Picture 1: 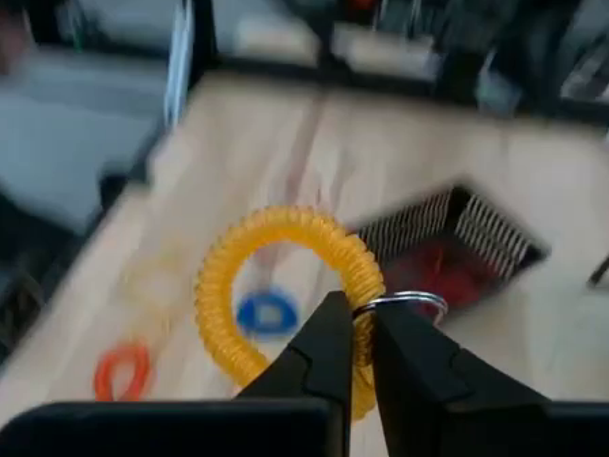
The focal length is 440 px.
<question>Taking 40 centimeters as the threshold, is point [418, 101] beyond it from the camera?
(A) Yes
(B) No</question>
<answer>(A) Yes</answer>
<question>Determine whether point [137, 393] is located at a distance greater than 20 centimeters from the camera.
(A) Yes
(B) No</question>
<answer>(A) Yes</answer>
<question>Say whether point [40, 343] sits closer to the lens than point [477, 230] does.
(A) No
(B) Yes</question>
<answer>(B) Yes</answer>
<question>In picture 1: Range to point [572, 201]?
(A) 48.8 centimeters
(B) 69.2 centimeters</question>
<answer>(A) 48.8 centimeters</answer>
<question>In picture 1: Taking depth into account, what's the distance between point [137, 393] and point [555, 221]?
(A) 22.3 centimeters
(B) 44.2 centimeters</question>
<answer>(B) 44.2 centimeters</answer>
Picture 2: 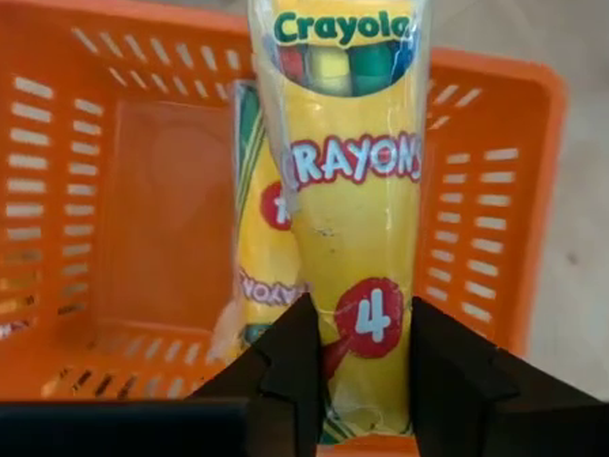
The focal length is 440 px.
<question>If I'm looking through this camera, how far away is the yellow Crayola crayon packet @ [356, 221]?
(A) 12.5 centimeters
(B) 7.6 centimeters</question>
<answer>(B) 7.6 centimeters</answer>
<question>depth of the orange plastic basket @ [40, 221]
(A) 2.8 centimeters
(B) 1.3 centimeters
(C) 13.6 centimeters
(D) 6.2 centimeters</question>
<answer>(C) 13.6 centimeters</answer>
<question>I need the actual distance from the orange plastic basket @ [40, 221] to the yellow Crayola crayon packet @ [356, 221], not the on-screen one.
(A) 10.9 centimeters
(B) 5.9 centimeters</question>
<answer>(A) 10.9 centimeters</answer>
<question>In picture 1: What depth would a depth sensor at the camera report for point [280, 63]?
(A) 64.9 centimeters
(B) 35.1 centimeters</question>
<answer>(A) 64.9 centimeters</answer>
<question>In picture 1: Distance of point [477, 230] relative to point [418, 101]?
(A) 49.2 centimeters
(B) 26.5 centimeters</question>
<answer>(B) 26.5 centimeters</answer>
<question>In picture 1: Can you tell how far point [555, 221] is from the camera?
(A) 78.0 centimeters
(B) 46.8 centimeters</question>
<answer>(B) 46.8 centimeters</answer>
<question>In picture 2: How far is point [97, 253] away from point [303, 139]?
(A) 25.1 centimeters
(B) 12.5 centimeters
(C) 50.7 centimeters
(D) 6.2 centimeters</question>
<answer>(B) 12.5 centimeters</answer>
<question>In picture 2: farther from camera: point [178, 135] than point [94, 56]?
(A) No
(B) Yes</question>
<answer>(B) Yes</answer>
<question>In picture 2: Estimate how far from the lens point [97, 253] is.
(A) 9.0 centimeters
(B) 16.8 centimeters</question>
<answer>(B) 16.8 centimeters</answer>
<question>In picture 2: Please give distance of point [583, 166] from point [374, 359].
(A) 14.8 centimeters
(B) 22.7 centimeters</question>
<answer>(A) 14.8 centimeters</answer>
